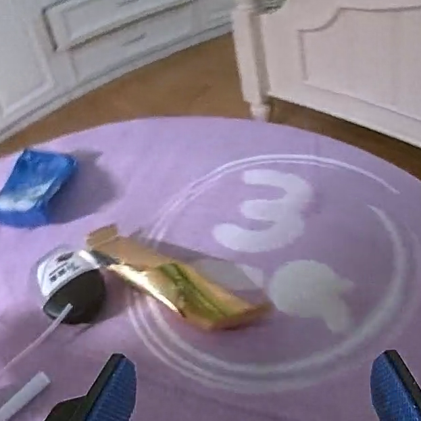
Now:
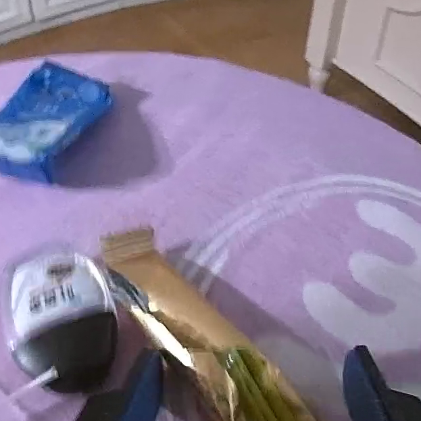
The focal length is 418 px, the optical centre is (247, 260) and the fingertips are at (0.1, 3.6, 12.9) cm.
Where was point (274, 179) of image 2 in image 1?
[189, 178]
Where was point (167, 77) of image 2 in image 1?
[113, 138]
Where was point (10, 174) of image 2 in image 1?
[20, 225]
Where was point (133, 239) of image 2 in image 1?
[105, 232]
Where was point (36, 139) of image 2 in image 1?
[33, 195]
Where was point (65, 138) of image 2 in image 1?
[51, 190]
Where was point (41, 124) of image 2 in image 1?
[33, 188]
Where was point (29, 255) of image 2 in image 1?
[44, 257]
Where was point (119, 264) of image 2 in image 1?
[99, 247]
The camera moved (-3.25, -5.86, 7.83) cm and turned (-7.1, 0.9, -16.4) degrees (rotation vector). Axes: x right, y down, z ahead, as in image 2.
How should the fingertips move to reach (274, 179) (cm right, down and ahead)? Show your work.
Same point in image 1: (189, 178)
Lens distortion: small
Without the rotation = (189, 178) rotated by (7.1, -0.9, 16.4) degrees = (214, 108)
Shift in y = 108 - 179 = -71 px
Pixels from centre = 108 - 260 = -152 px
Depth = (focal length × move down - pixels from centre × move ahead) / shift = (418 × (-5.86) - (-152) × 7.83) / (-71) = (-2449.48 - (-1190.16)) / (-71) = -1259.32 / (-71) = 17.7 cm
Right of the camera = (x - centre x) × depth / focal length = (274 - 247) × 17.7 / 418 = 1.1 cm
Down from the camera = (y - centre y) × depth / focal length = (179 - 260) × 17.7 / 418 = -3.4 cm
Offset = (right, down, depth) - fingertips = (1.1, -3.4, 17.7) - (0.1, 3.6, 12.9) = (1.0, -7.0, 4.8) cm
Would closing now pinch that exact spot? no
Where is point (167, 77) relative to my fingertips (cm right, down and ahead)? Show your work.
Same point in image 1: (113, 138)
Lens distortion: noticeable, but triangulation still works here
Without the rotation = (113, 138) rotated by (7.1, -0.9, 16.4) degrees = (149, 43)
Shift in y = 43 - 77 = -34 px
Pixels from centre = 43 - 260 = -217 px
Depth = (focal length × move down - pixels from centre × move ahead) / shift = (418 × (-5.86) - (-217) × 7.83) / (-34) = (-2449.48 - (-1699.11)) / (-34) = -750.37 / (-34) = 22.1 cm
Right of the camera ≈ -4.6 cm
Down from the camera ≈ -10.5 cm
Offset = (right, down, depth) - fingertips = (-4.6, -10.5, 22.1) - (0.1, 3.6, 12.9) = (-4.7, -14.1, 9.2) cm
Would closing now pinch that exact spot? no
